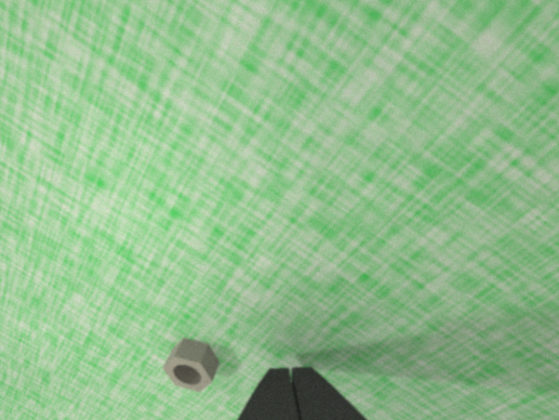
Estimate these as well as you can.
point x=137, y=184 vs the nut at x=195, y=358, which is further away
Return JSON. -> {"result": "nut at x=195, y=358"}
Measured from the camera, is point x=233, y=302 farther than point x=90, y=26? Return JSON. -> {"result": true}
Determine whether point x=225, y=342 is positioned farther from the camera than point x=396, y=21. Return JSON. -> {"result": true}
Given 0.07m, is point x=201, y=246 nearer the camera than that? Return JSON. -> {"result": false}
